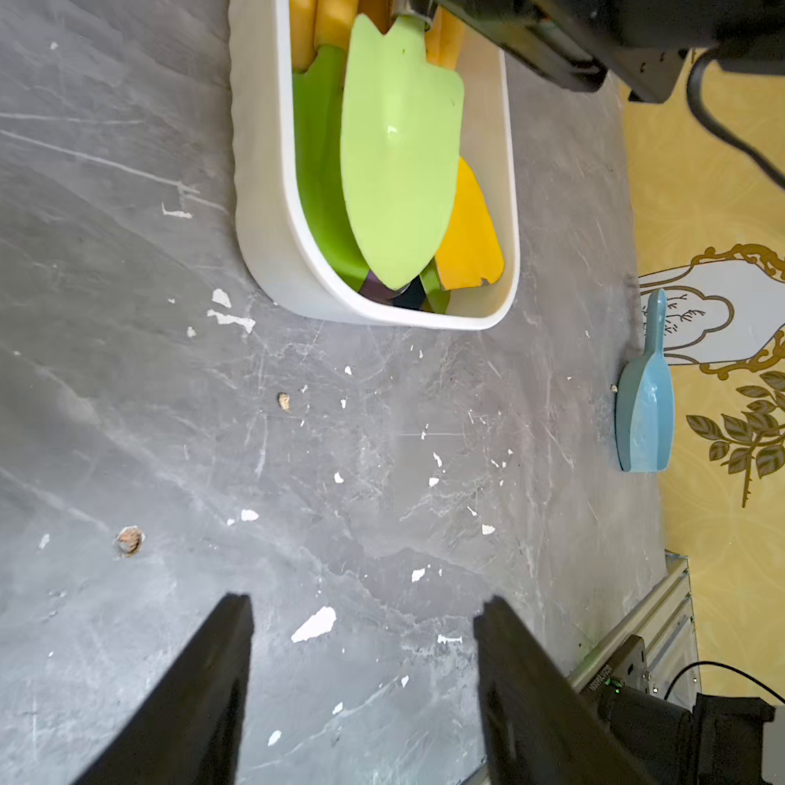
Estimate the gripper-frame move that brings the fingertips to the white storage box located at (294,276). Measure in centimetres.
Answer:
2.3 to the left / 3.3 up / 11.9 forward
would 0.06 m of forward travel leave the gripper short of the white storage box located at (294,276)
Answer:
yes
